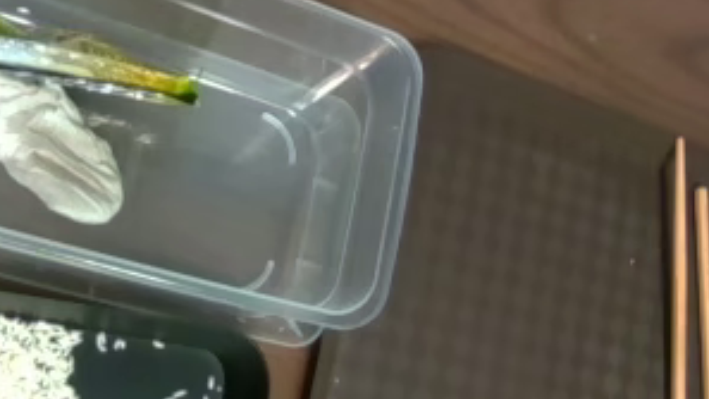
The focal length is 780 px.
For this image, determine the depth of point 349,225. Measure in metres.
The camera is 0.351 metres from point 349,225.
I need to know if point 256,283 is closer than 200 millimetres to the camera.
Nope.
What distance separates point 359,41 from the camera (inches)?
That's 13.8 inches.
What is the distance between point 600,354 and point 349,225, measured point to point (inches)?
Approximately 8.6 inches.
